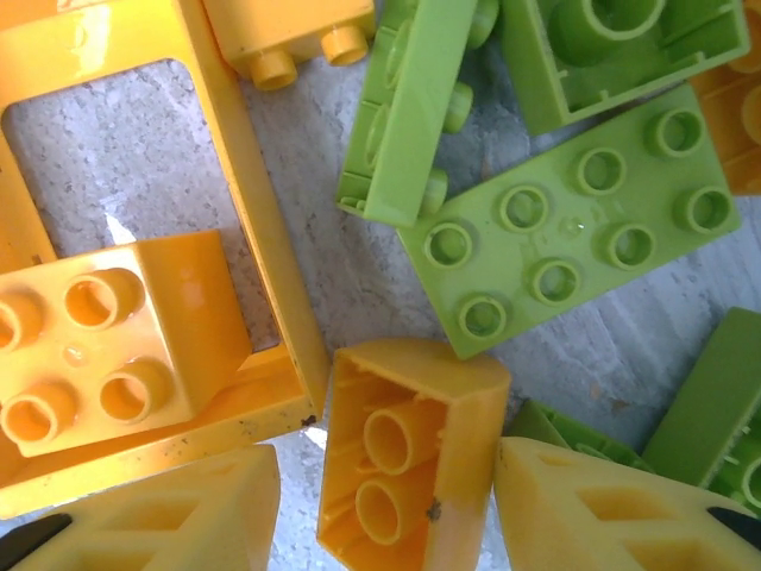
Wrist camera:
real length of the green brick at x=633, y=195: 62 mm
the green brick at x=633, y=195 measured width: 31 mm
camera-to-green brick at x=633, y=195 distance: 92 mm
